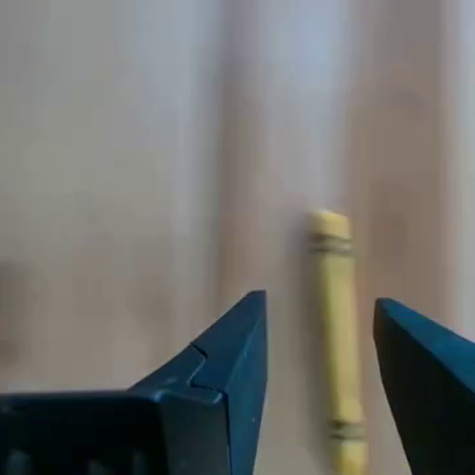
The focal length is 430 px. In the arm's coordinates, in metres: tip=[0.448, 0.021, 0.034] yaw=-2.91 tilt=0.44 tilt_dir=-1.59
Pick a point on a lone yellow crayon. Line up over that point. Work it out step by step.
Lone yellow crayon: pixel (333, 325)
Spot straight below the gripper: (310, 300)
Error right in the picture: about 0.008 m
Error up in the picture: about -0.009 m
Picture right, in the arm's axes = (cos(yaw), sin(yaw)) = (cos(-2.91), sin(-2.91)) = (-0.973, -0.230)
Picture up, in the arm's axes = (-sin(yaw), cos(yaw)) = (0.230, -0.973)
Move = error right * picture right + error up * picture up = 0.008 * (-0.973, -0.230) + (-0.009) * (0.230, -0.973) = (-0.010, 0.007) m
Goal = tip + move = (0.448, 0.021) + (-0.010, 0.007) = (0.438, 0.028) m
Distance to move = sqrt((-0.010)^2 + 0.007^2) = 0.012 m
Lined up already (within 0.02 m)? 0.012 < 0.02, so yes
